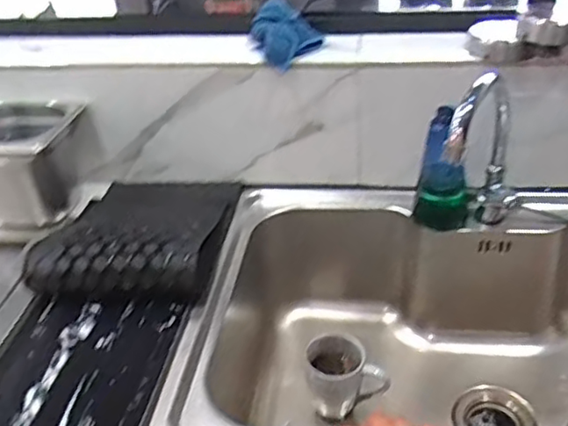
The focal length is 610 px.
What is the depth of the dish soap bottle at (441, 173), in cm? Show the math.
Endpoints: (453, 108), (436, 231)
True size: about 17.4 cm
Apparent size = sqrt((453 - 436)^2 + (231 - 108)^2) = 124 px
Depth = focal length * true size / apparent size = 610 * 17.4 / 124 = 85.6 cm
